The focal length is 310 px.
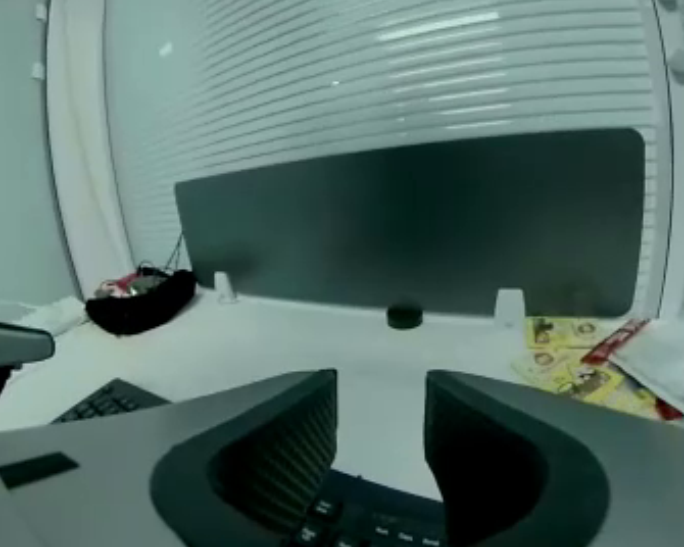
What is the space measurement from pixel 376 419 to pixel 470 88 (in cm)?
40.3

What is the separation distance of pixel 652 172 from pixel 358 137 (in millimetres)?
406

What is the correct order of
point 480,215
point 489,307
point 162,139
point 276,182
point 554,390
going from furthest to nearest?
point 162,139, point 276,182, point 489,307, point 480,215, point 554,390

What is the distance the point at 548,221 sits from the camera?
0.305 meters

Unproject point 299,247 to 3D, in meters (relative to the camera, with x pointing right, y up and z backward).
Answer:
(-0.070, 0.040, -0.499)

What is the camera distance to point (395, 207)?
0.393m

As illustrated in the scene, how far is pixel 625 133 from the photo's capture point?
22.5 centimetres

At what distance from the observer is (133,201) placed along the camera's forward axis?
0.786 m

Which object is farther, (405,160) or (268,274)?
(268,274)

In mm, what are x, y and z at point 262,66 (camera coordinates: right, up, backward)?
(-151, 356, -462)

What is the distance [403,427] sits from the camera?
0.901 feet

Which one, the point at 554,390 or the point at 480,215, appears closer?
the point at 554,390

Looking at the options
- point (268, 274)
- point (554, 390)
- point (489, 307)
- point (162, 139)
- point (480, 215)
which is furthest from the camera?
point (162, 139)

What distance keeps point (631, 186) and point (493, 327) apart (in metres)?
0.245

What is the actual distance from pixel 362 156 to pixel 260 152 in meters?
0.233

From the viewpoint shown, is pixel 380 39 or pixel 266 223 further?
pixel 266 223

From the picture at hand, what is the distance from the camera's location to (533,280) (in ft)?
1.117

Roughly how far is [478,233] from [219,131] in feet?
1.696

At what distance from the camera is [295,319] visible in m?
0.515

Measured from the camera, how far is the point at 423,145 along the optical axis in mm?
343

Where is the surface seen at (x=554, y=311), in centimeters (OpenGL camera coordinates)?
(26.7, -5.7, -34.2)

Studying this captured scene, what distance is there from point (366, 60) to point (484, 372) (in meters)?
0.442

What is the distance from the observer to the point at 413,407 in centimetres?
29.5
